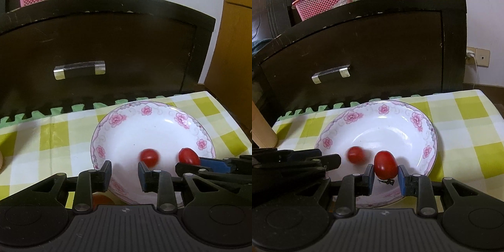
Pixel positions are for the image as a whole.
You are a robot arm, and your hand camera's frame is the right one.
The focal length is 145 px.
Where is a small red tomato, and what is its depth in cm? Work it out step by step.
Position in the image: (356, 155)
Opposite edges: (346, 158), (366, 153)
Span in the image = sqrt((366 - 346)**2 + (158 - 153)**2) = 21 px
Actual span ~ 2.9 cm
Depth = focal length * actual span / span in the image = 145 * 2.9 / 21 = 20.0 cm
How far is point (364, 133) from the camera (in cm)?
24.5
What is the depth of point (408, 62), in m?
0.249
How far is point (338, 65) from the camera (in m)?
0.265
